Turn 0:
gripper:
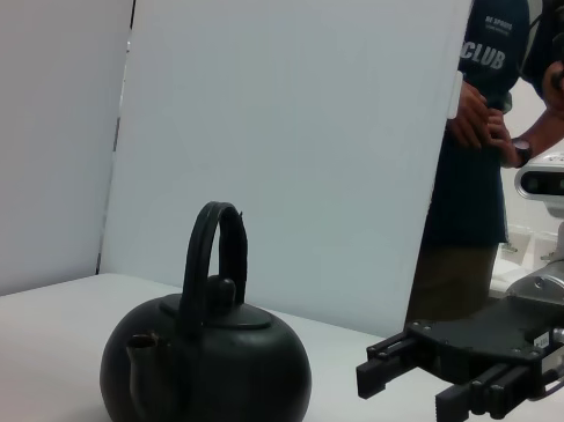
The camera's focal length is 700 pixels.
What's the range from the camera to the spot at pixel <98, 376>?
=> Roughly 53.5 cm.
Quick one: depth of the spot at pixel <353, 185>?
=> Estimated at 83.8 cm.
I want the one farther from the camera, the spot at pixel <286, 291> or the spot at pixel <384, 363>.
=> The spot at pixel <286, 291>, it's more distant.
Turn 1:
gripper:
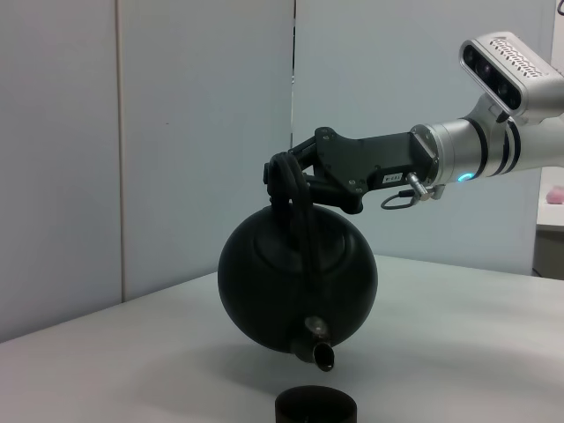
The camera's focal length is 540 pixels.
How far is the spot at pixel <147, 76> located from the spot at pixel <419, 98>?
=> The distance is about 42.9 cm.
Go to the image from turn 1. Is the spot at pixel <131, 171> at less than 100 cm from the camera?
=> Yes.
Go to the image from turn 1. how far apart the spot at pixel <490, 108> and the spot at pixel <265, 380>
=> It comes to 27.8 cm.
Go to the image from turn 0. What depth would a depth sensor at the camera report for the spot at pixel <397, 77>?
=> Roughly 82.2 cm from the viewpoint.
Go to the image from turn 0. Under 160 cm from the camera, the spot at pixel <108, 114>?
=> Yes.
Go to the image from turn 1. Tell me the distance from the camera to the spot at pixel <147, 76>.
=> It's 63.7 cm away.
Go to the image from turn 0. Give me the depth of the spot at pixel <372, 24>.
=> Estimated at 82.4 cm.
